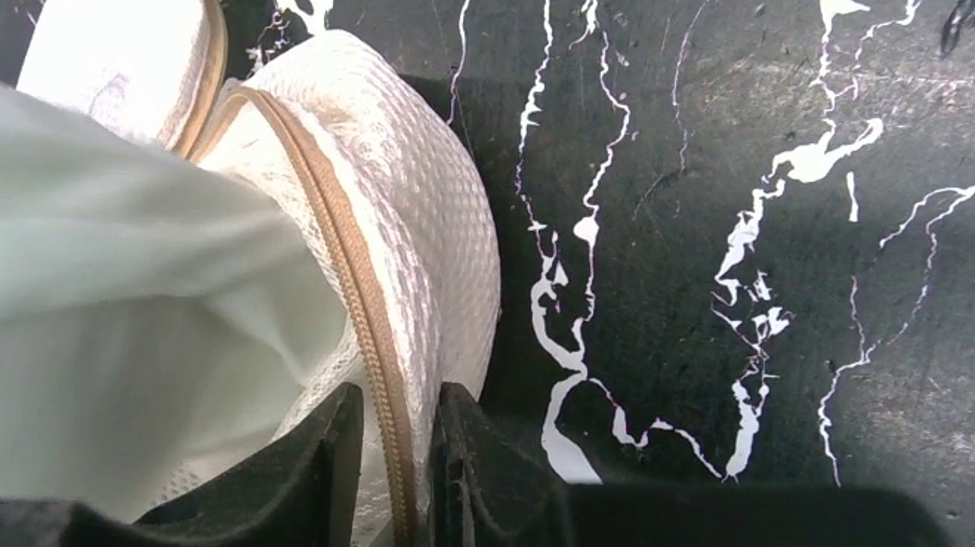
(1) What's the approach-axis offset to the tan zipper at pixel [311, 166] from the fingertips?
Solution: 3cm
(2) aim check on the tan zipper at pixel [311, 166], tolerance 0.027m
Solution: no
